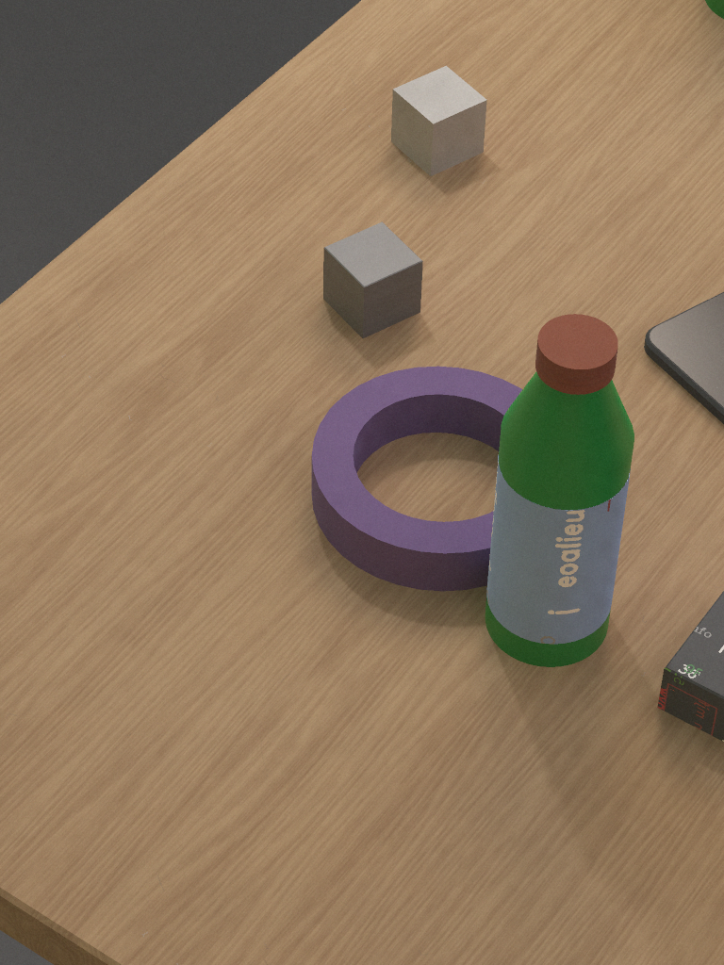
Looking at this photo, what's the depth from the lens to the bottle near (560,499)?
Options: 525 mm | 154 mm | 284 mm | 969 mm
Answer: 969 mm
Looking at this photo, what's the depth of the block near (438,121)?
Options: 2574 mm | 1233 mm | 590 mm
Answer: 1233 mm
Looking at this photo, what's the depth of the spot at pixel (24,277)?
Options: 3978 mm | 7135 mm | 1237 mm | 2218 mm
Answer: 2218 mm
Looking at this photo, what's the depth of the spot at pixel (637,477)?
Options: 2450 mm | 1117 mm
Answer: 1117 mm
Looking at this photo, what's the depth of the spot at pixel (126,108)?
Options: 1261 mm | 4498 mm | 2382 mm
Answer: 2382 mm
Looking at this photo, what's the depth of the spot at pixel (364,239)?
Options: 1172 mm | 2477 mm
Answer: 1172 mm
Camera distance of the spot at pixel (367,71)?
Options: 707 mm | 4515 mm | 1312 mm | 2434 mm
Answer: 1312 mm
